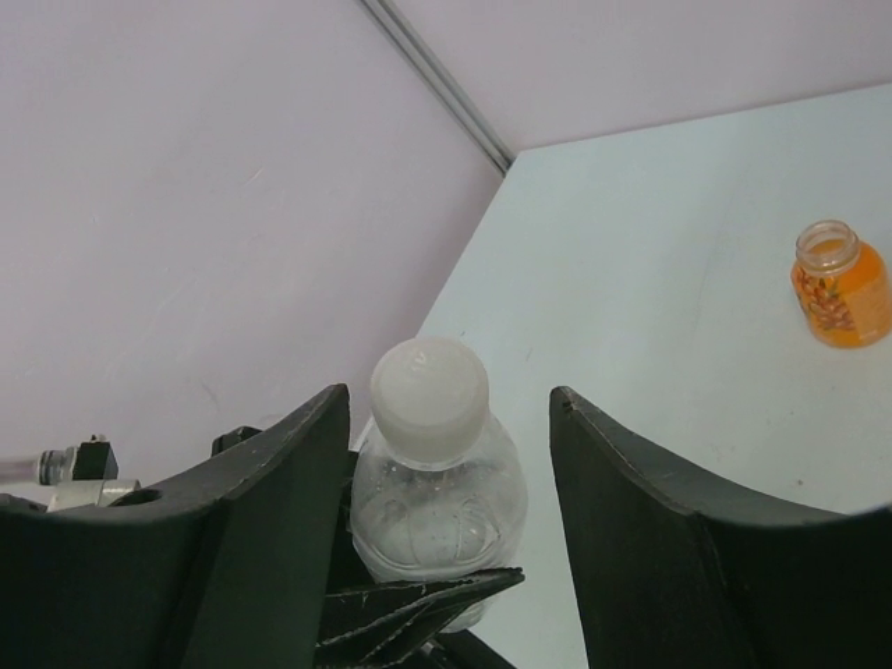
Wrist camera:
<question>A crop window is centered on the white cap at pixel (428, 382). To re-center it on the bottle at pixel (841, 282), which way should it slide, left or right?</question>
<answer>Right.</answer>
<question>From the camera's view, the space between the white cap at pixel (428, 382) and the bottle at pixel (841, 282) lies on which side of the bottle at pixel (841, 282), right or left?</question>
<answer>Left.</answer>
